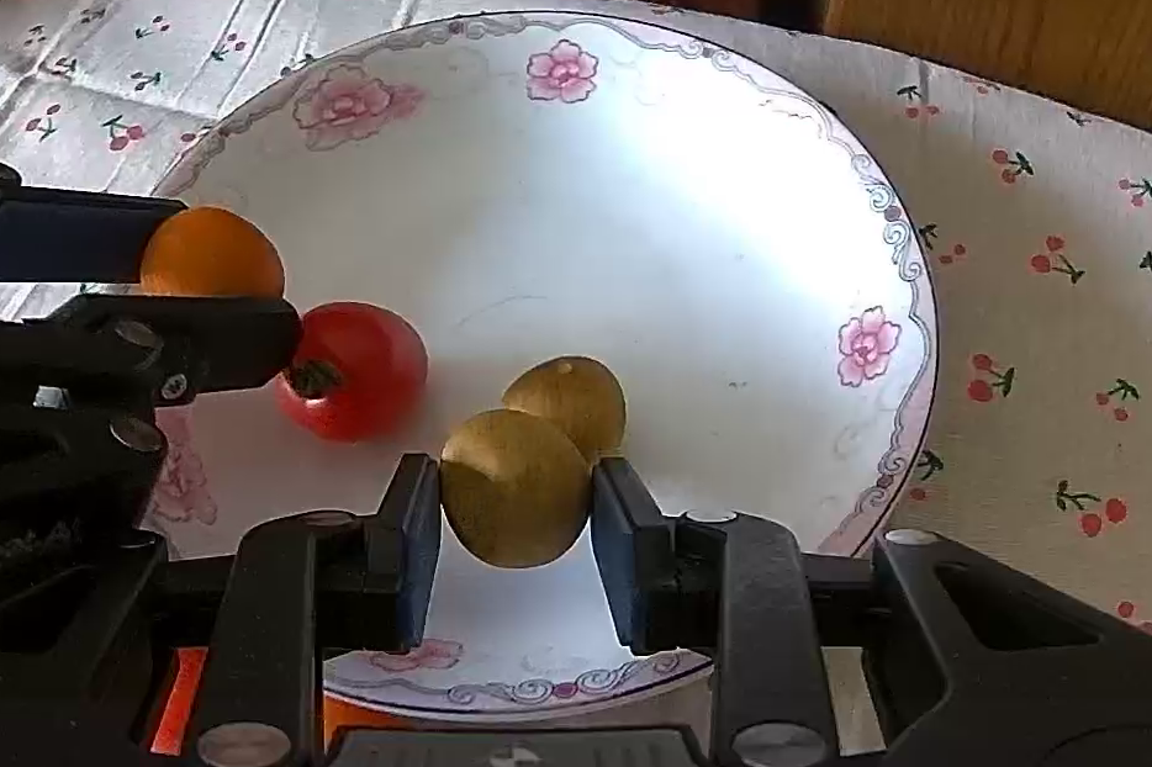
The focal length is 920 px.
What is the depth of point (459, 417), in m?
0.20
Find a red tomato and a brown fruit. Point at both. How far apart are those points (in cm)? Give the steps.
Red tomato: pixel (357, 366), depth ≈ 18.4 cm
Brown fruit: pixel (514, 487), depth ≈ 13.6 cm
Gap in the image plane ≈ 3.5 cm
Depth gap = 18.4 - 13.6 = 4.8 cm
Total distance = √(gap in the image plane² + depth gap²) = √(3.5² + 4.8²) = 5.9 cm
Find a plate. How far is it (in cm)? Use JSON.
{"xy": [775, 126], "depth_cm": 22.2}
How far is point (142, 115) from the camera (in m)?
0.28
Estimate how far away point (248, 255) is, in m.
0.17
